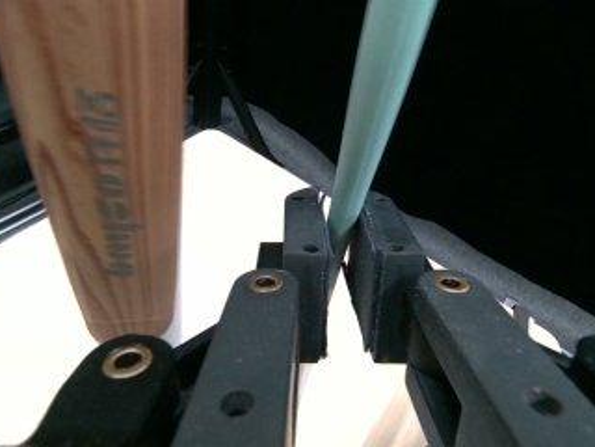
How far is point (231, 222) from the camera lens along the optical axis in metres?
0.539

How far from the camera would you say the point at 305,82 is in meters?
1.429

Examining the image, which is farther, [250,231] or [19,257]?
[250,231]

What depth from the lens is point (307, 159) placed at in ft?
5.381

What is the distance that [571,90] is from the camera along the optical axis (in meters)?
0.927

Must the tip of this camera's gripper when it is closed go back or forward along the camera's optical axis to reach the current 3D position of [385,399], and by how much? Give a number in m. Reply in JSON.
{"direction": "forward", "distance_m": 0.307}

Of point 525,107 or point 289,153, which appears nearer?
point 525,107

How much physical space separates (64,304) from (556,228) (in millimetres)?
1236

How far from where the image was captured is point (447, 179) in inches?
49.89

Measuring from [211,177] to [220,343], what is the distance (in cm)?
54.7

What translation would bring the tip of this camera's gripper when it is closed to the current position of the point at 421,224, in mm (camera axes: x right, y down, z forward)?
(424, 1, 1303)

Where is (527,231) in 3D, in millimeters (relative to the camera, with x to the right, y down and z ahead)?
(700, 26, 1206)

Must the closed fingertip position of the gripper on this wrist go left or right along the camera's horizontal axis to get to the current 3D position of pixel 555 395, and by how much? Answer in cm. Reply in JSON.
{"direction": "right", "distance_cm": 2.0}

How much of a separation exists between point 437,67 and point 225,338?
119.8 centimetres

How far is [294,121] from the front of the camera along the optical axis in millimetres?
1567

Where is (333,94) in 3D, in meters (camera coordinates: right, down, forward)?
(0.124, -0.442, 1.379)

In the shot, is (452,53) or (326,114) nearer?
(452,53)

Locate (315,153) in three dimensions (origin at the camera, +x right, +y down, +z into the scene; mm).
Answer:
(71, -278, 1615)

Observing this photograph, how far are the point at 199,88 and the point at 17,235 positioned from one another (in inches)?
47.75

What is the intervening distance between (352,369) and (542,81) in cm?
89.9

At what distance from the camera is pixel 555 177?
3.503ft

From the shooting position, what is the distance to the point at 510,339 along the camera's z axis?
0.060 metres

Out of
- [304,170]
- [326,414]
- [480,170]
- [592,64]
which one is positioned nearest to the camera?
[326,414]

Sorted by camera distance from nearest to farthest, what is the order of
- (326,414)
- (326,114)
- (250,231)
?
(326,414)
(250,231)
(326,114)

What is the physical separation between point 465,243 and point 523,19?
700mm

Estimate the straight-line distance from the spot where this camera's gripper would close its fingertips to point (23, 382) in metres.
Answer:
0.385

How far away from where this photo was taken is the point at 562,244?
116.7cm
